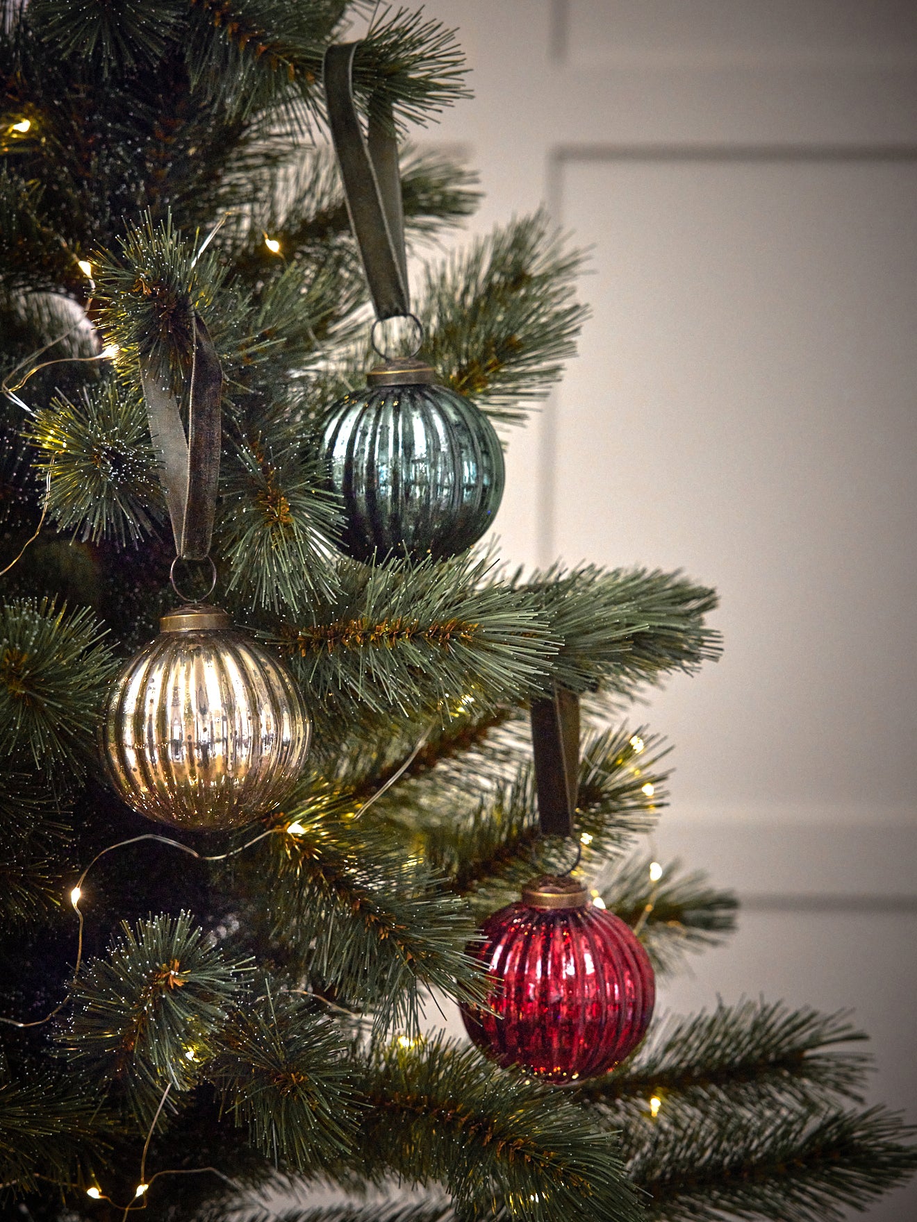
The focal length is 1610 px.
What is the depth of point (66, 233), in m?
0.68
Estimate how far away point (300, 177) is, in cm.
78.5
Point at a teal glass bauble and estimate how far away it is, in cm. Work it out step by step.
Location: (411, 464)
Edge pixels: (376, 366), (440, 557)
Span in pixels = √((440 − 376)² + (557 − 366)²) = 201 px
Actual span ≈ 7.7 cm
Depth = focal length × actual span ÷ span in pixels = 1610 × 7.7 ÷ 201 = 61.7 cm
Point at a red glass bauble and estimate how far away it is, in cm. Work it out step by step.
Location: (560, 984)
Edge pixels: (548, 876), (572, 1077)
Span in pixels = √((572 − 548)² + (1077 − 876)²) = 202 px
Actual span ≈ 8.1 cm
Depth = focal length × actual span ÷ span in pixels = 1610 × 8.1 ÷ 202 = 64.6 cm
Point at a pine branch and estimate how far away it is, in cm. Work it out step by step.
Location: (738, 1062)
Edge pixels: (576, 1089), (867, 1057)
Span in pixels = √((867 − 576)² + (1089 − 1057)²) = 293 px
Actual span ≈ 13.4 cm
Depth = focal length × actual span ÷ span in pixels = 1610 × 13.4 ÷ 293 = 73.6 cm
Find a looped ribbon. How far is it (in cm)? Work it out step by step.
Location: (368, 183)
Edge pixels: (339, 44), (397, 315)
Span in pixels = √((397 − 339)² + (315 − 44)²) = 277 px
Actual span ≈ 10.7 cm
Depth = focal length × actual span ÷ span in pixels = 1610 × 10.7 ÷ 277 = 62.2 cm
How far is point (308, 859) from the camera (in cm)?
62.7
